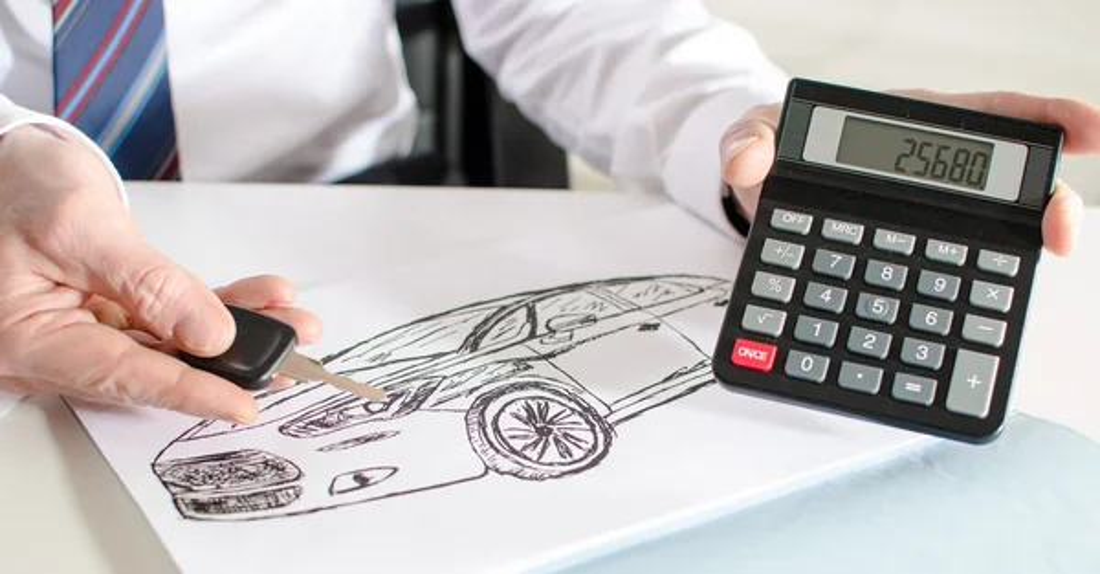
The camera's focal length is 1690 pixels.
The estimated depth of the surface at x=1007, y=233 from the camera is 668 mm.
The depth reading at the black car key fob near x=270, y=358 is 628 mm.
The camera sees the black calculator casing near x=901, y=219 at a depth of 676 mm.
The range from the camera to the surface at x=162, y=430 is 637 mm.
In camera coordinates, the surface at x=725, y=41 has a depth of 876 mm.
